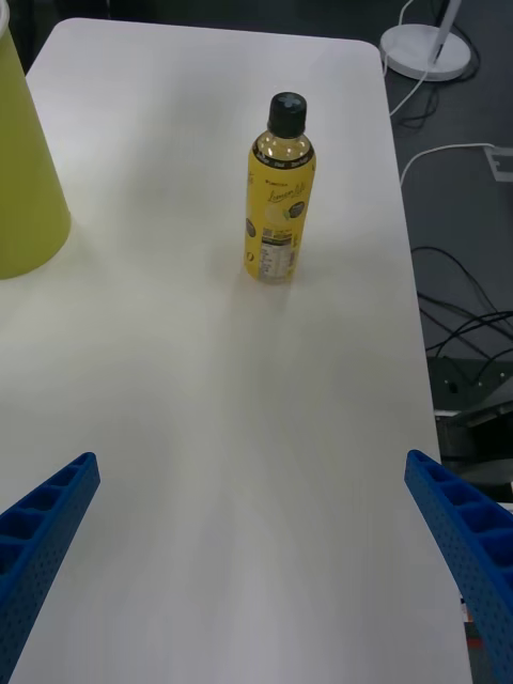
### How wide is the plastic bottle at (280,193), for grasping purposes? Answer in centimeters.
5.7 cm

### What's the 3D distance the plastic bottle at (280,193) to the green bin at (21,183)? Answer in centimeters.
25.9 cm

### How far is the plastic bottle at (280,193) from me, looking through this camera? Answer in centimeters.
36.2 cm

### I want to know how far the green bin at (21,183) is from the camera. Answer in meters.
0.412 m

